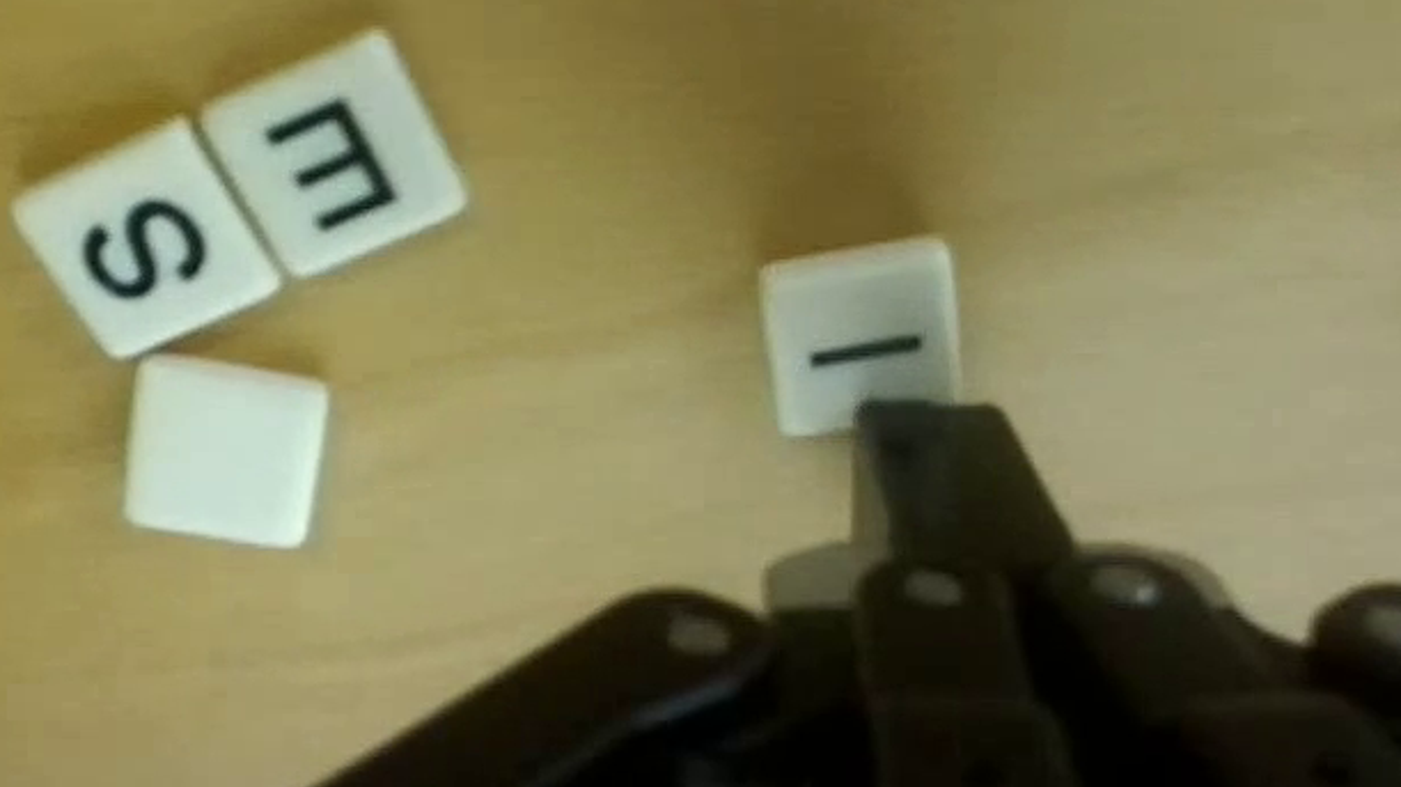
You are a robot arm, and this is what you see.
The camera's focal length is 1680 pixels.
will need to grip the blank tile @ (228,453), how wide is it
0.019 m
